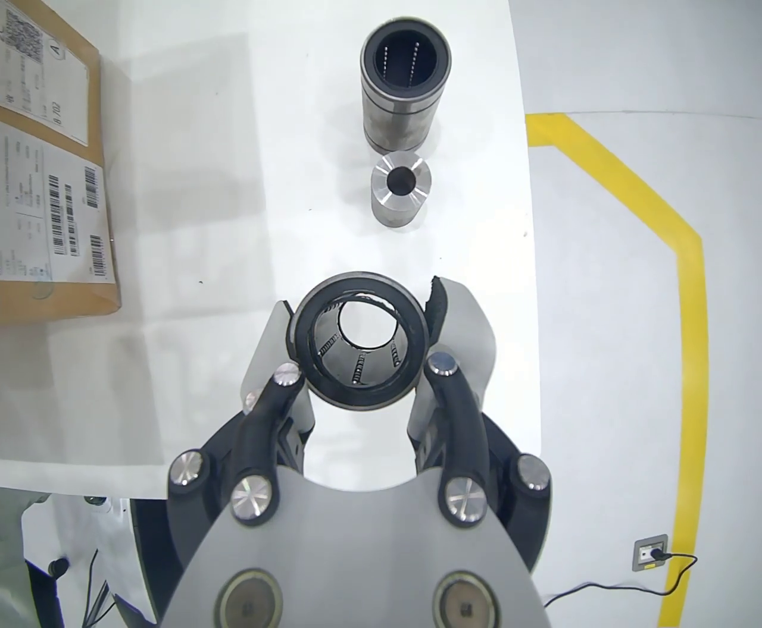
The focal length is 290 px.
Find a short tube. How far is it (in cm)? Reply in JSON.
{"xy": [397, 194], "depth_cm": 17.8}
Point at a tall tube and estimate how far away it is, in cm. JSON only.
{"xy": [405, 90], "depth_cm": 15.2}
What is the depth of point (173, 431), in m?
0.240
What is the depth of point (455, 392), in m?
0.080
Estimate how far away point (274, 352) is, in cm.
9.9
